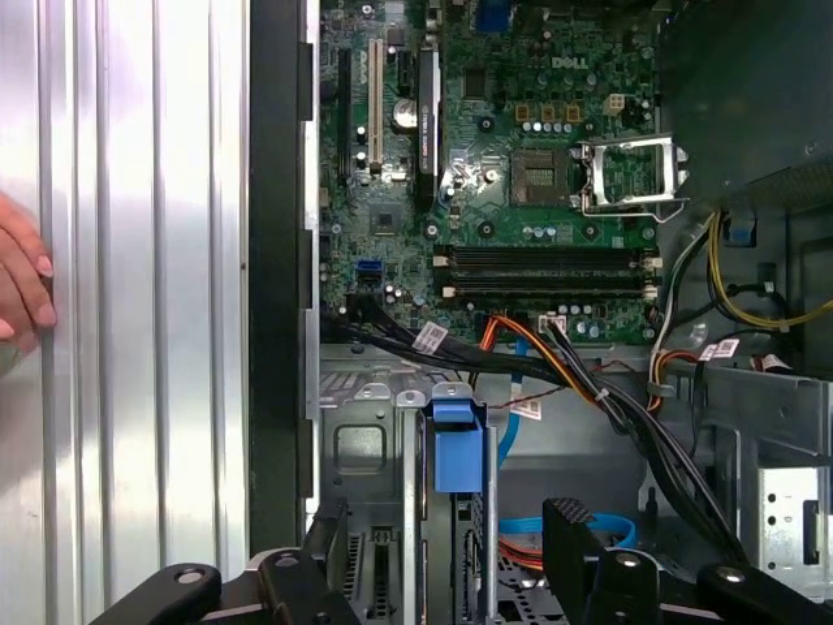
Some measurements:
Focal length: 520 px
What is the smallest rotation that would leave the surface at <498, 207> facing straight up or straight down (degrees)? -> 0
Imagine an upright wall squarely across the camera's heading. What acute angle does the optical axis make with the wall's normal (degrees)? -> 87
